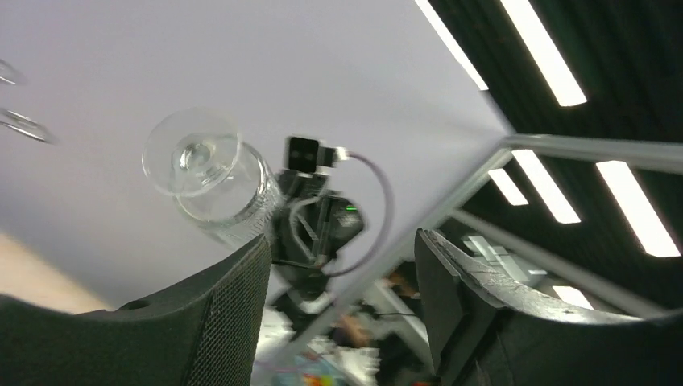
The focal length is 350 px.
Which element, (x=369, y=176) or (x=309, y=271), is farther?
(x=369, y=176)

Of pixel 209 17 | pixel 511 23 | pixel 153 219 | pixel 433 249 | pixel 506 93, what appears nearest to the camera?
pixel 433 249

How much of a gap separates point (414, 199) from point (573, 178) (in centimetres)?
258.6

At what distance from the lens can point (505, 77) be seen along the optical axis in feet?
8.265

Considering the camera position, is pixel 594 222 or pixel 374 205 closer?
pixel 374 205

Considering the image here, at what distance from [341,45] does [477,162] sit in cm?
45.1

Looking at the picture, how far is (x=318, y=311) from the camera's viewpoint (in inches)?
27.62

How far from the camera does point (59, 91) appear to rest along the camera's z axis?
2.205 ft

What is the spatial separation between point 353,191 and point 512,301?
769 mm

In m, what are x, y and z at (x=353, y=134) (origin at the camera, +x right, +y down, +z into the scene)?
(0.016, -0.137, 0.817)

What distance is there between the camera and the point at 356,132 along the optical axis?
32.17 inches

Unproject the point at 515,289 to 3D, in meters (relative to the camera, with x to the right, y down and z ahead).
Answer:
(0.041, 0.023, 0.084)

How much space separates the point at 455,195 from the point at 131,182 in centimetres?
75.0

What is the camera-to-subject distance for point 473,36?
2469 mm

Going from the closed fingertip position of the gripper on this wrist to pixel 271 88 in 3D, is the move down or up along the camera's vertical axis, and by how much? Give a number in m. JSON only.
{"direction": "up", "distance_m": 0.248}

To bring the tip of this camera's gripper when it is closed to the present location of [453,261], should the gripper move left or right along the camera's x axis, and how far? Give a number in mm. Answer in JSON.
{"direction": "right", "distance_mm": 32}

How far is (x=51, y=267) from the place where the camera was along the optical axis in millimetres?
667

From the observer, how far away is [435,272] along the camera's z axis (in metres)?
0.114

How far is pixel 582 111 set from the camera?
2170 millimetres

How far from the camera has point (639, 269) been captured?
9.684ft

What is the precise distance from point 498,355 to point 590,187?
3.281 metres

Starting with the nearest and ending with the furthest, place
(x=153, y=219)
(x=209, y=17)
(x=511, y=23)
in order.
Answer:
(x=209, y=17) < (x=153, y=219) < (x=511, y=23)

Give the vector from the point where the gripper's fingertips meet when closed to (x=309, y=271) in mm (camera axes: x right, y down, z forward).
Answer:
(-48, 81, 295)

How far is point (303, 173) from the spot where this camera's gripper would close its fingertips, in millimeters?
245

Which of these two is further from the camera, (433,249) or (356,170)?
(356,170)

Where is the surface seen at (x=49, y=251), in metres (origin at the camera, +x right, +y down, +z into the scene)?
(-0.630, 0.123, 0.728)

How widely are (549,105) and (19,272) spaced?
9.015 feet
